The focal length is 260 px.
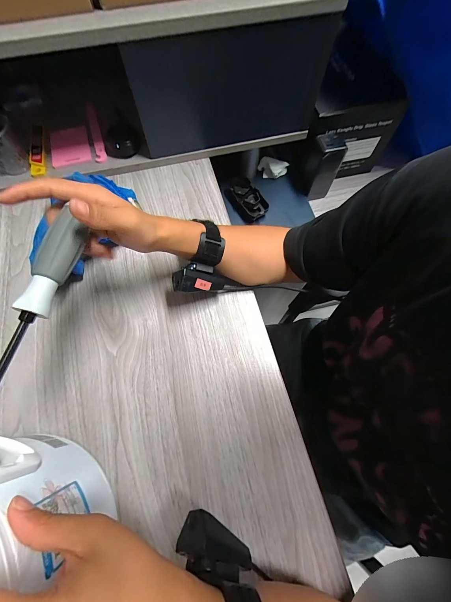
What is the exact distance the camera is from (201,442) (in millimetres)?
325

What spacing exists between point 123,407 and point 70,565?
197 millimetres

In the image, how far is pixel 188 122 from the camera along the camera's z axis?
48.8 centimetres

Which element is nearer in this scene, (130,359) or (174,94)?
(130,359)

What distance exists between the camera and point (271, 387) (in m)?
0.348

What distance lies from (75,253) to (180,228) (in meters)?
0.118

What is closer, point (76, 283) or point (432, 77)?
point (76, 283)

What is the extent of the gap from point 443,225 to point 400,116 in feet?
1.501

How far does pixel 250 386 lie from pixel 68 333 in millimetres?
271

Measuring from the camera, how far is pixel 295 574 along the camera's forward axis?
276 millimetres

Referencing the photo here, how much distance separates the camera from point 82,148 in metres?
0.482

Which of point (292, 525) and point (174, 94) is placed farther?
point (174, 94)

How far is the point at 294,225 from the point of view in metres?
0.574

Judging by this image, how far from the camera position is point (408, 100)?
0.483 m

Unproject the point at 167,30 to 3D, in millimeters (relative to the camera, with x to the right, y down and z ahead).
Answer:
(-73, -340, 326)

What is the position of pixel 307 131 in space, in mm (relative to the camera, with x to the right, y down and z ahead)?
(158, -326, 500)

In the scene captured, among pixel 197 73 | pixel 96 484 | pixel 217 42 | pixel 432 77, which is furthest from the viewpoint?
pixel 432 77

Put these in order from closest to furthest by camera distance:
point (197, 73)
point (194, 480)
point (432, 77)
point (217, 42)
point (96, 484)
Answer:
point (96, 484)
point (194, 480)
point (217, 42)
point (197, 73)
point (432, 77)

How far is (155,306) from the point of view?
1.281 ft

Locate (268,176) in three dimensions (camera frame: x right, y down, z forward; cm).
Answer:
(10.2, -29.6, 61.7)

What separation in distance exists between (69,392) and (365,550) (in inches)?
20.86

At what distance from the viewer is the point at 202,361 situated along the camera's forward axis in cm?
36.0

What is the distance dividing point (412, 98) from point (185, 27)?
426 millimetres
